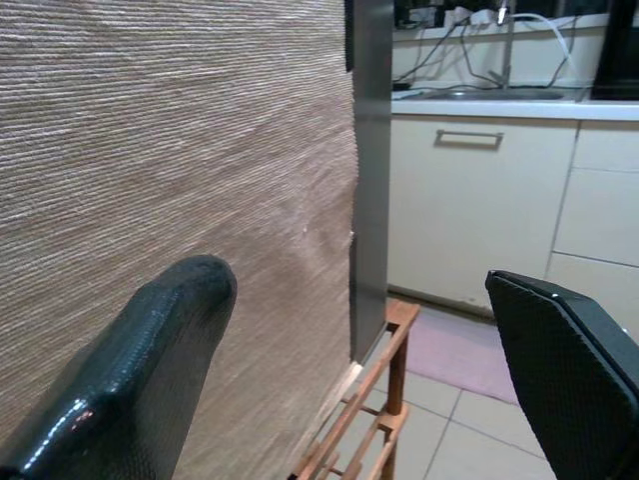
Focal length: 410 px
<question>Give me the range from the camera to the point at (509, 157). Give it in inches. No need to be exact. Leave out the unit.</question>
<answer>43</answer>
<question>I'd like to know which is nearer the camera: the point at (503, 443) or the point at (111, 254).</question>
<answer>point at (111, 254)</answer>
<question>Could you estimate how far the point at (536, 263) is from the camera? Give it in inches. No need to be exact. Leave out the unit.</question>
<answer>46</answer>
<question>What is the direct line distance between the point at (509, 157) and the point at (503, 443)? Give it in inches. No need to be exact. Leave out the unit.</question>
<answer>28</answer>
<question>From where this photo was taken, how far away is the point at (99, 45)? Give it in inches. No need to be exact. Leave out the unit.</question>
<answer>5</answer>
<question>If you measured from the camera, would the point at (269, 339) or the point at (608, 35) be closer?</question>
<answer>point at (269, 339)</answer>
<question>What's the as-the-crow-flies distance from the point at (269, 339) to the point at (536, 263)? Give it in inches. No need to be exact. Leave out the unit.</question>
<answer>44</answer>
